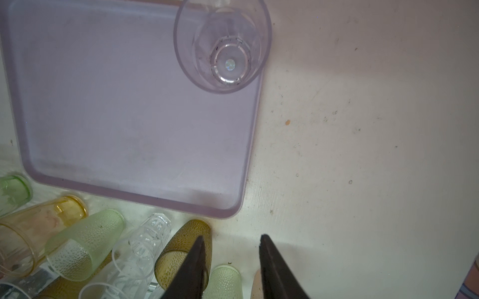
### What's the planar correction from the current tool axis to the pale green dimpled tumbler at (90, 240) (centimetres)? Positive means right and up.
[-20.0, -12.4]

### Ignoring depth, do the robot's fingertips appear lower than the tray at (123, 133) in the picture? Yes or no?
yes

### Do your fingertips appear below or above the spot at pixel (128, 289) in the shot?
above

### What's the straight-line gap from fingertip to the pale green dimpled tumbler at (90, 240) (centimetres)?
25.4

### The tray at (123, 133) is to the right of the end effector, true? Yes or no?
no

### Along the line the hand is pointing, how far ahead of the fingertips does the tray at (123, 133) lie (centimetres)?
18.5

